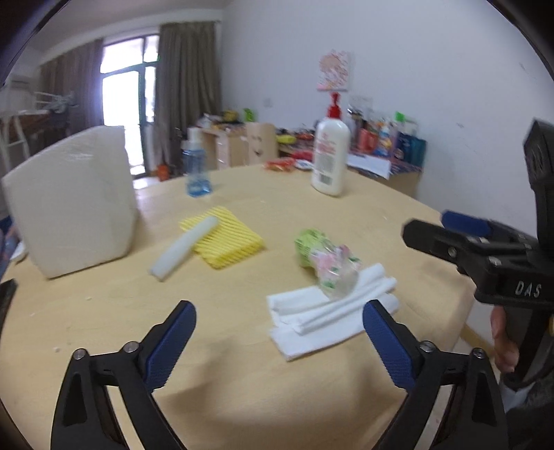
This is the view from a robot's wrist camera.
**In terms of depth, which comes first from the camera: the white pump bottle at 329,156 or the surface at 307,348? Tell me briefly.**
Closer: the surface at 307,348

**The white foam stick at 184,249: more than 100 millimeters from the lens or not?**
Yep

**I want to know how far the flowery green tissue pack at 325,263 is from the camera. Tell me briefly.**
That's 170 millimeters.

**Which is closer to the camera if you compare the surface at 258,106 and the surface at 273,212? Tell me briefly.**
It's the surface at 273,212.

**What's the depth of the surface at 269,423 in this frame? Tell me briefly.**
About 95 millimeters from the camera.

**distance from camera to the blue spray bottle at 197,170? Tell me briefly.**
353 millimeters, roughly.

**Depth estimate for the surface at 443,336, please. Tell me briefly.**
That's 138 millimeters.

